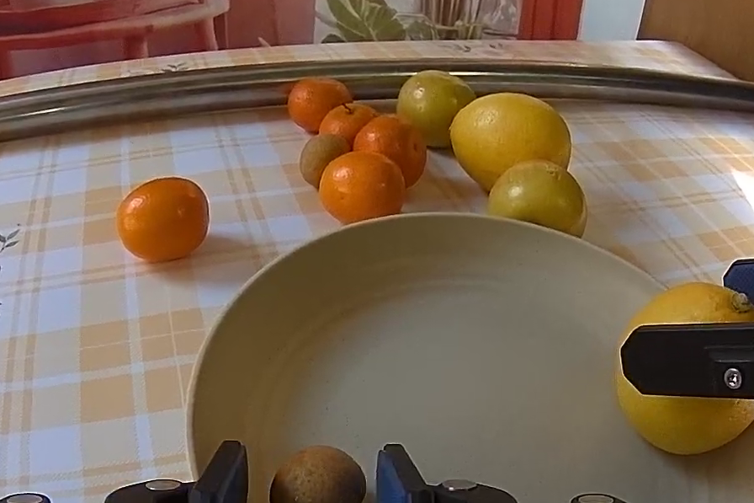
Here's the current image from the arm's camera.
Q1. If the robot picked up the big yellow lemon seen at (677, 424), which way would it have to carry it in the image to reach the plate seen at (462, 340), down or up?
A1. Up.

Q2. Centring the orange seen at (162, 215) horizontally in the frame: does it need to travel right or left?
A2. Right.

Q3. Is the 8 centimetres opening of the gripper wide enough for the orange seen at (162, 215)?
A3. Yes.

